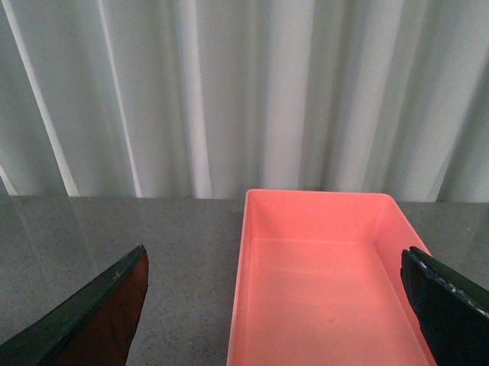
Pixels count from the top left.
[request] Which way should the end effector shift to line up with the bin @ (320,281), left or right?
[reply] The answer is right.
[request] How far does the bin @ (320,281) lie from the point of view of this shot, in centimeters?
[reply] I'd estimate 46.8 centimetres.
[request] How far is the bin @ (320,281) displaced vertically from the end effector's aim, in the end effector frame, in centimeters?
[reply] Go 29.2 centimetres down.
